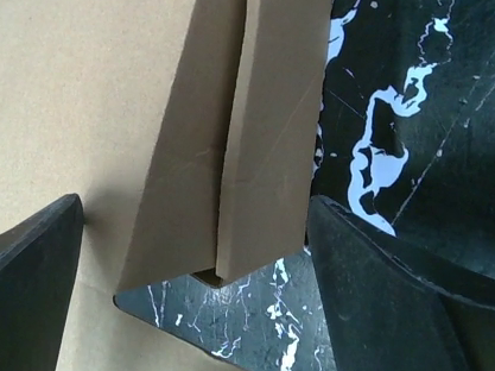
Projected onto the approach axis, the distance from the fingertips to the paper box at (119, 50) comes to 4.9 cm.
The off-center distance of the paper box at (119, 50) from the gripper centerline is 2.6 cm to the left.
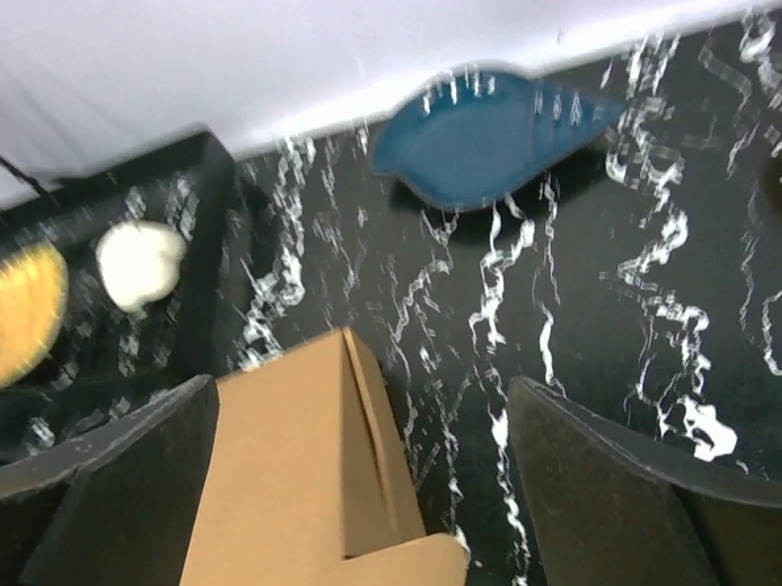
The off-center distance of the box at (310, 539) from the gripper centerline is 2.5 cm to the left.
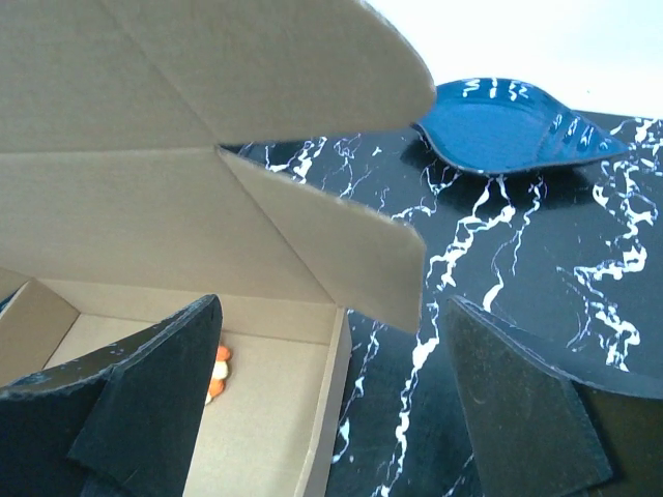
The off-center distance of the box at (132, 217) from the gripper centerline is 8.5 cm to the left.
